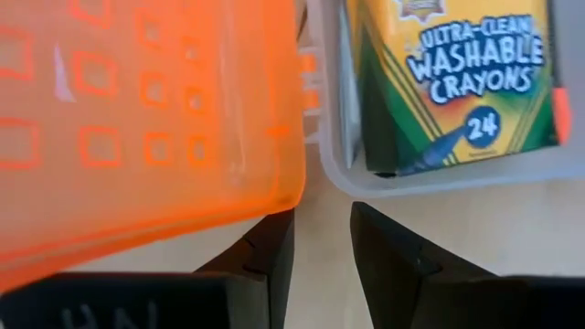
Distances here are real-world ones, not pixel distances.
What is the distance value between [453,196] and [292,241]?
98 millimetres

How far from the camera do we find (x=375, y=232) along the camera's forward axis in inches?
3.16

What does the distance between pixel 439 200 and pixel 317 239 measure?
6.6 centimetres

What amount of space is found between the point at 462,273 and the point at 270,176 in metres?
0.100

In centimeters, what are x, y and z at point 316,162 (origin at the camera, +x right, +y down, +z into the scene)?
(1.1, -0.3, 15.1)

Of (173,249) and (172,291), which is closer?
(172,291)

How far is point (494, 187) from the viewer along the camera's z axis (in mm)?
153

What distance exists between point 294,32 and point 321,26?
0.013 m

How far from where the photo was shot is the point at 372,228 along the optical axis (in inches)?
3.27

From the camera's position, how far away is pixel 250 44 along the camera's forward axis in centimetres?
14.3

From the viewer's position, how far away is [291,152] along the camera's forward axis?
14.6cm

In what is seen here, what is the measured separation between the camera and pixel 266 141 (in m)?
0.145

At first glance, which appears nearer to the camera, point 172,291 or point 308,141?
point 172,291

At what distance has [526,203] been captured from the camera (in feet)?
0.506

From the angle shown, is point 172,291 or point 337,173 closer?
point 172,291

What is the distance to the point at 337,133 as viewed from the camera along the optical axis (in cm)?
14.7

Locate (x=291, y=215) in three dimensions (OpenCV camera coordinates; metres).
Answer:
(-0.001, 0.015, 0.094)
